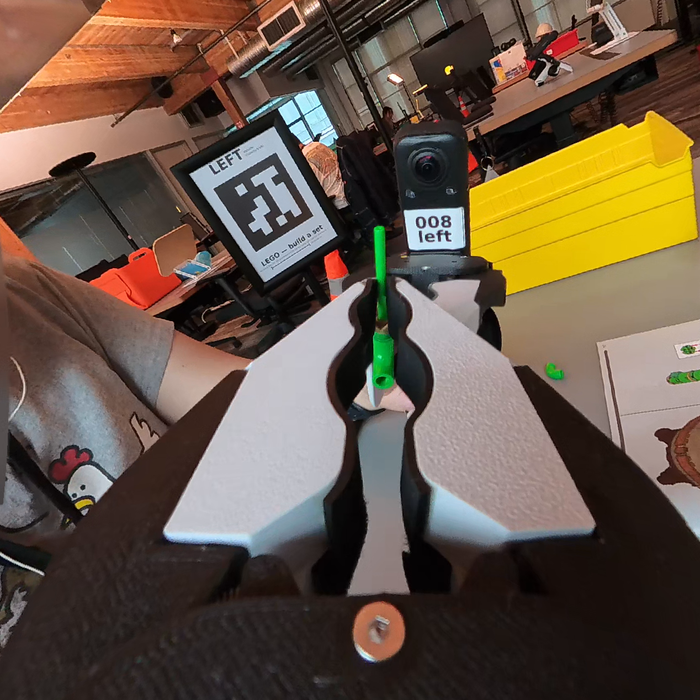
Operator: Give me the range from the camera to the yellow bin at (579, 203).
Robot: 43.9 centimeters.
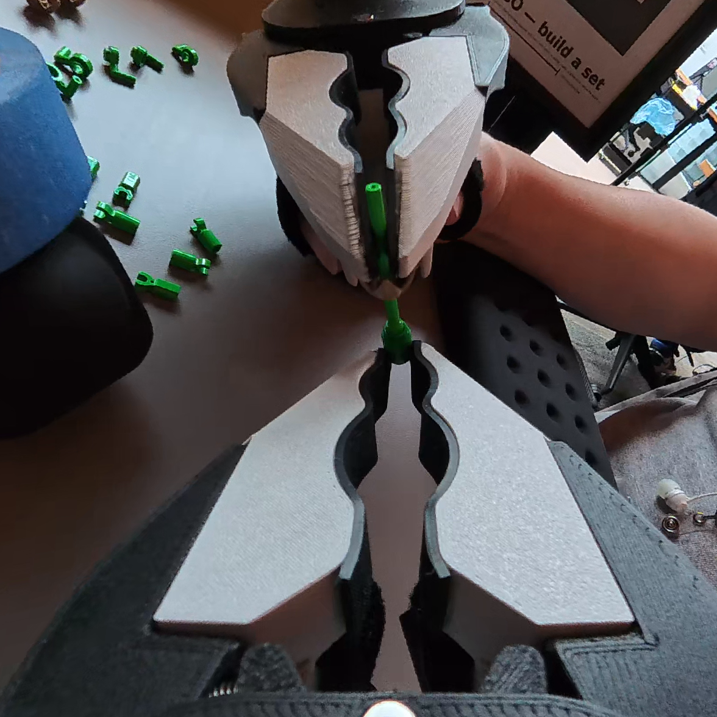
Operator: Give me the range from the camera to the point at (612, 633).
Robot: 5.8 centimeters.
